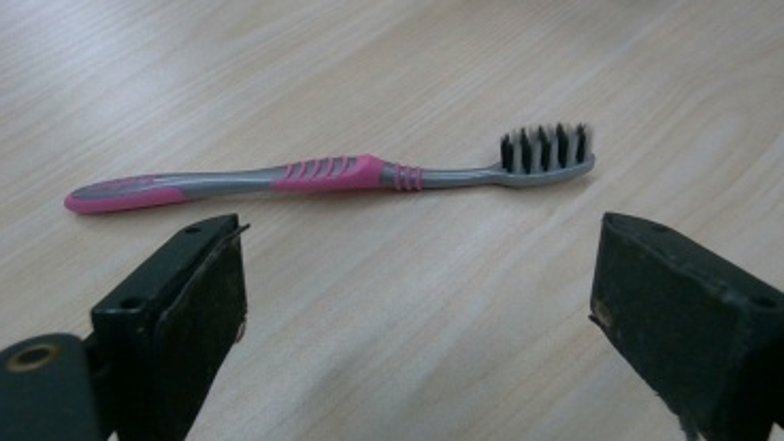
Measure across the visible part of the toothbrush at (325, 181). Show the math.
Actual span ≈ 18.1 cm
Endpoints: (80, 212), (590, 149)
Span in the image = √((590 − 80)² + (212 − 149)²) = 514 px
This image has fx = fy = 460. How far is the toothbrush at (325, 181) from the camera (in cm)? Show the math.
Depth = focal length × actual span / span in the image = 460 × 18.1 / 514 = 16.2 cm
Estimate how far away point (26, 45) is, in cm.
23.2
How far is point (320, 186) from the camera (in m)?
0.156
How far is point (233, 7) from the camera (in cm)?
22.9
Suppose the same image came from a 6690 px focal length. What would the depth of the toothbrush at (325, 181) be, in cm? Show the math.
Depth = focal length × actual span / span in the image = 6690 × 18.1 / 514 = 235.6 cm
